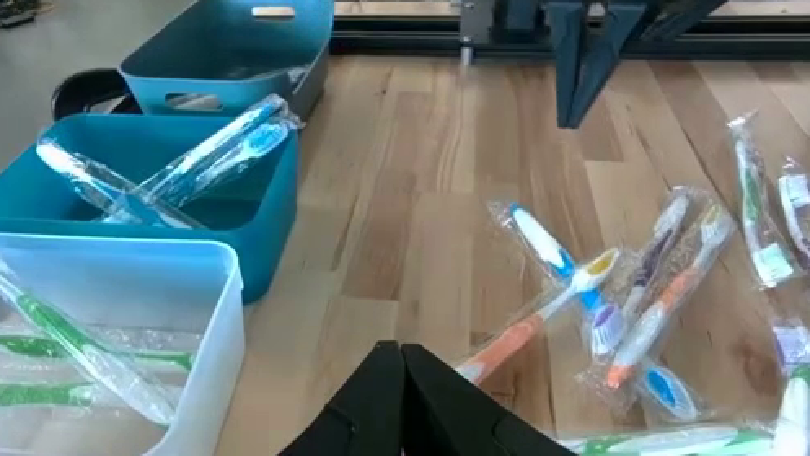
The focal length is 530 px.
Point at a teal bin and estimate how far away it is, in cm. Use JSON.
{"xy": [243, 36], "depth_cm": 56.2}
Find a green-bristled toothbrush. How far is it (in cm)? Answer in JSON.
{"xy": [103, 367], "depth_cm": 26.7}
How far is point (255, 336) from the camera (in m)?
0.322
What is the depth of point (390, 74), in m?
0.568
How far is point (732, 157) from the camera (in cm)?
41.9
